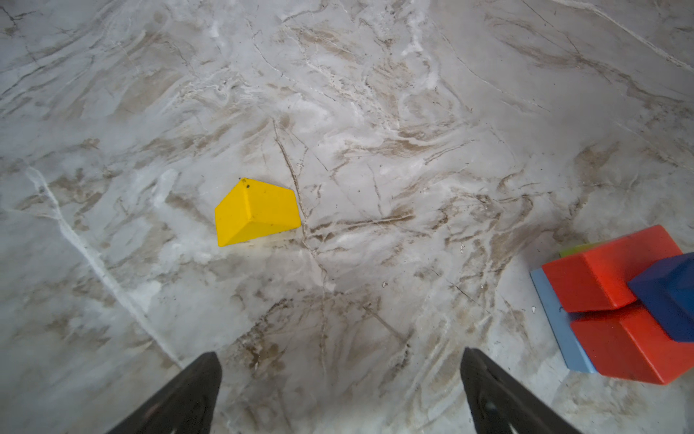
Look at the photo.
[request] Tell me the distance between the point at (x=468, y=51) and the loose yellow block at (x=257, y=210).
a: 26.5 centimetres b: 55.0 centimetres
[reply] a: 26.5 centimetres
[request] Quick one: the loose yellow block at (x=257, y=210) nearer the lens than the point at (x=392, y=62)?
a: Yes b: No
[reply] a: Yes
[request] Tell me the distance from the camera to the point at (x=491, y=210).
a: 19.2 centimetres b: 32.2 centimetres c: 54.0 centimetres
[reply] a: 19.2 centimetres
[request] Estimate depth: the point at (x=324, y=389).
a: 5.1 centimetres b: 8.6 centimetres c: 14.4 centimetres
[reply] c: 14.4 centimetres
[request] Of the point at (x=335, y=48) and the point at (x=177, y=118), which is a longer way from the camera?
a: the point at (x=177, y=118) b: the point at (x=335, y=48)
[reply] b: the point at (x=335, y=48)
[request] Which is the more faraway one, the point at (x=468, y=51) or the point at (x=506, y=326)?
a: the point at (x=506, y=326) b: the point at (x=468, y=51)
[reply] b: the point at (x=468, y=51)
